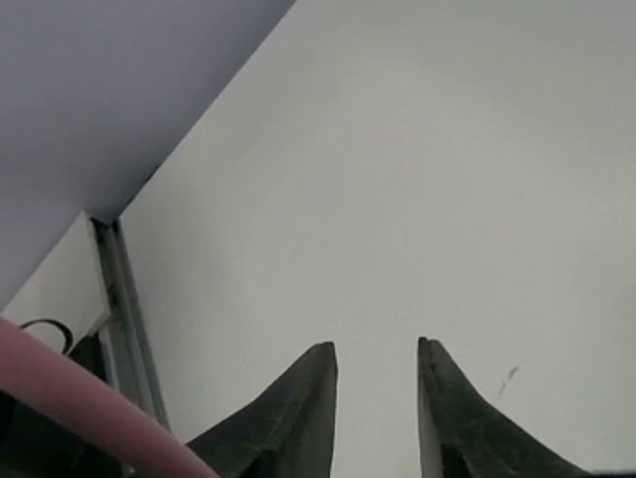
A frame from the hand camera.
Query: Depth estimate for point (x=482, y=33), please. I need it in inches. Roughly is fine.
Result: Roughly 15 in from the viewpoint.
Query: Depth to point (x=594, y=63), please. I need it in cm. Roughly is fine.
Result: Estimated at 31 cm.
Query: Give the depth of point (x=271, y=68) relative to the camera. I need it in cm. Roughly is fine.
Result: Around 57 cm.
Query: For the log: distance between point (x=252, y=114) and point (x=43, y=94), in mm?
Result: That's roughly 217 mm.
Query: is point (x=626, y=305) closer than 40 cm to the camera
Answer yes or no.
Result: Yes.
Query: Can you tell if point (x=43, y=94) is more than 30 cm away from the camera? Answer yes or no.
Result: Yes.
